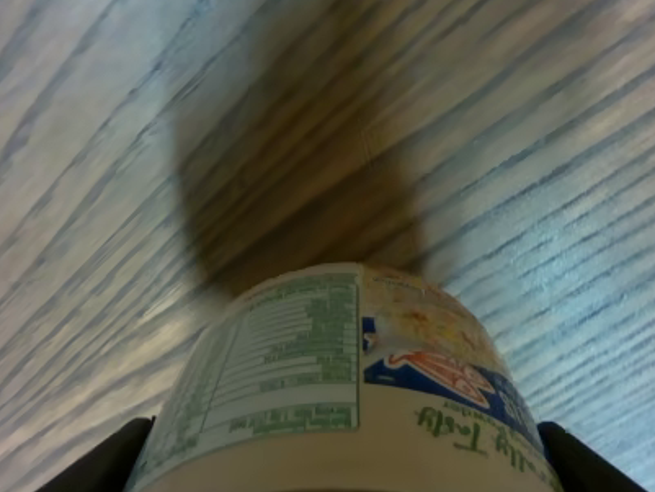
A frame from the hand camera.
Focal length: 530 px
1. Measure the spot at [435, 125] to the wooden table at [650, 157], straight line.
50mm
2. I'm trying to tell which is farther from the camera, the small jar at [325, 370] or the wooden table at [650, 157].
the wooden table
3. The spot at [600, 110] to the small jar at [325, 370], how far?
85mm
